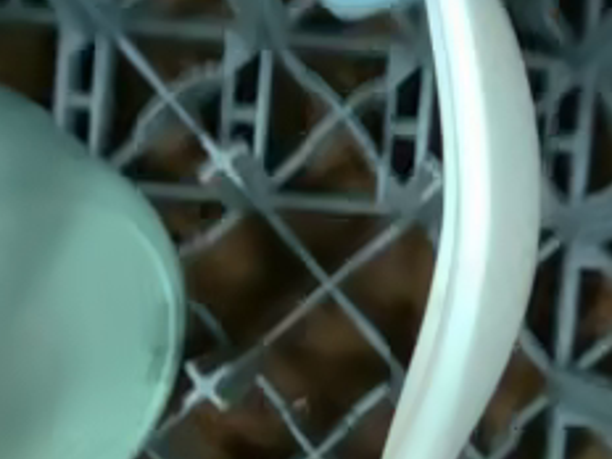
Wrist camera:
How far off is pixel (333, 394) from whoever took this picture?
about 0.288 m
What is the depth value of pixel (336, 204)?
about 0.279 m
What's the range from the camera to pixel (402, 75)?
about 0.279 m
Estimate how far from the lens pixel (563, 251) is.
about 0.277 m
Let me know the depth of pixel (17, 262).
about 0.184 m
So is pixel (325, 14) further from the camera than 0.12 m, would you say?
yes
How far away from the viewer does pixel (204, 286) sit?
about 0.292 m
